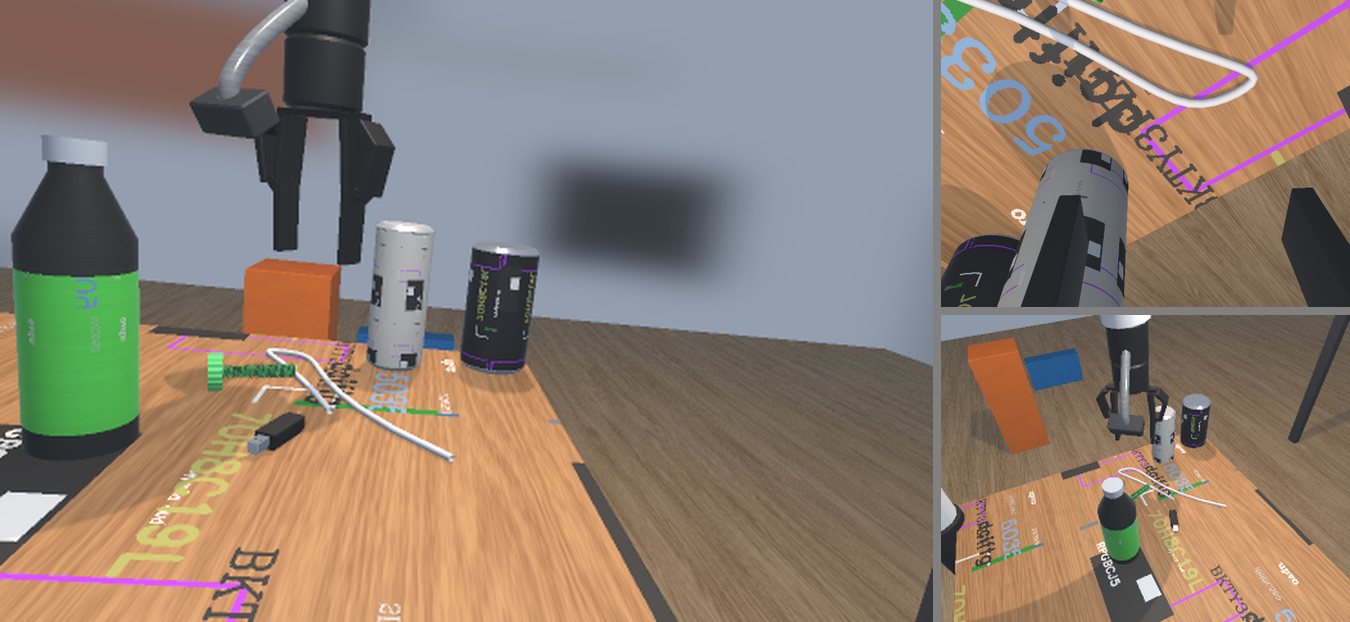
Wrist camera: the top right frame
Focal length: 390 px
Query: Which sits closer to the camera, point column 1227, row 304 or the can at column 1101, row 224, in this frame?
Result: the can at column 1101, row 224
Query: Compare the depth of point column 995, row 211 and point column 1203, row 17. Which is farther?
Result: point column 995, row 211
Query: Figure out whether point column 1018, row 50 or point column 985, row 143 is nearer the camera.
Result: point column 1018, row 50
Query: Estimate the distance between the camera and point column 1269, row 224. (Unit: millimeters)
Result: approximately 1485 mm
Query: What's the range from the camera to point column 1146, row 286? (Unit: millimeters)
Result: approximately 1683 mm
